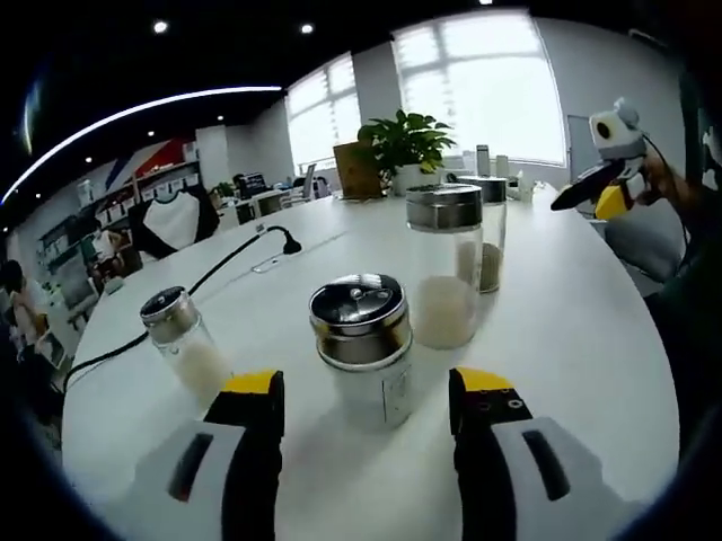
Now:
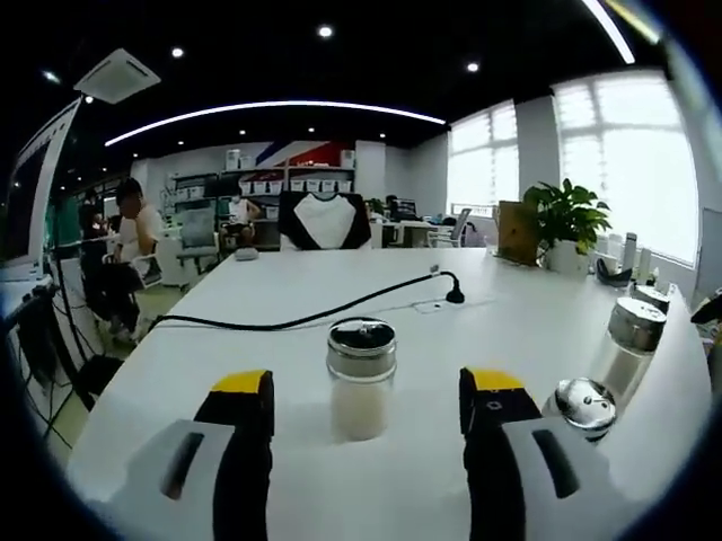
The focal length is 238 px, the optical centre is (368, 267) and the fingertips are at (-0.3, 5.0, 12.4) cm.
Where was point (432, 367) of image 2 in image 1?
[271, 318]
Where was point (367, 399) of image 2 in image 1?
[192, 358]
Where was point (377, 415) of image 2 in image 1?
[213, 372]
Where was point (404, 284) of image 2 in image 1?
[235, 253]
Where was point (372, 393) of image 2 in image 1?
[192, 351]
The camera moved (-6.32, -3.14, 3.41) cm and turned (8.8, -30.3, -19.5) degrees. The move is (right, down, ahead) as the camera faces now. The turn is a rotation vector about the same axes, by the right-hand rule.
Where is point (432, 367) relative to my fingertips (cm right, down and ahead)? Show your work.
In image 1: (271, 318)
Lens distortion: too large to triangulate
Depth by eye: about 23.8 cm
Right of the camera: about 7.1 cm
Down from the camera: about 11.0 cm
From the fingertips = (right, down, depth) - fingertips = (7.1, 11.0, 23.8) - (-0.3, 5.0, 12.4) = (7.4, 6.0, 11.4) cm
Between the fingers? no
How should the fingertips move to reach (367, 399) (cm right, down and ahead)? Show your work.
In image 1: (192, 358)
Lens distortion: too large to triangulate
Depth by eye: about 13.5 cm
Right of the camera: about -0.1 cm
Down from the camera: about 8.4 cm
From the fingertips = (right, down, depth) - fingertips = (-0.1, 8.4, 13.5) - (-0.3, 5.0, 12.4) = (0.2, 3.4, 1.1) cm
Between the fingers? no
